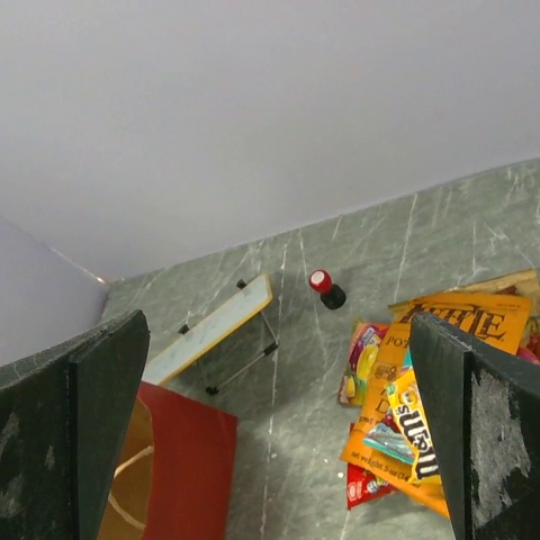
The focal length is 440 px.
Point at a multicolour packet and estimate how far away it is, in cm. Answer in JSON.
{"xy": [368, 334], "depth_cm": 64.7}
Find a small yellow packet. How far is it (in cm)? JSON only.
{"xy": [403, 394], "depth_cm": 48.2}
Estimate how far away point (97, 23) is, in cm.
60.6
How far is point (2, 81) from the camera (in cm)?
68.6
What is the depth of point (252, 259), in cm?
93.1
